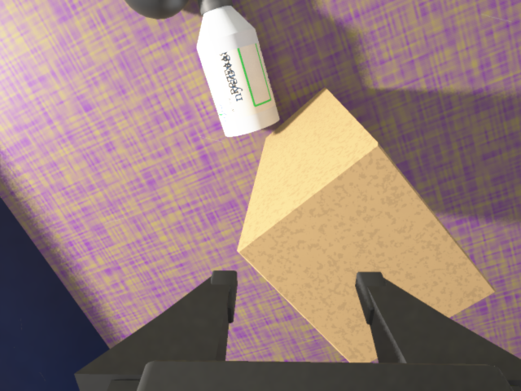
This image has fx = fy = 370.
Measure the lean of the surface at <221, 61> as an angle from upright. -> Approx. 78°
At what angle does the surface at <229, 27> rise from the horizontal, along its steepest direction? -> Approx. 39°
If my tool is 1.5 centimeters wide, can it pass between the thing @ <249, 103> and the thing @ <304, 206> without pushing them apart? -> Nope
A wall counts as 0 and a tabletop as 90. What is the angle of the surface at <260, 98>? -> Approx. 51°
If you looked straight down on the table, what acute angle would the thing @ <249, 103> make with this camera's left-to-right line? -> Approx. 74°
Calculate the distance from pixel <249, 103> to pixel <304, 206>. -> Approx. 19.3 centimeters
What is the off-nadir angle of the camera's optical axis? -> Approx. 22°
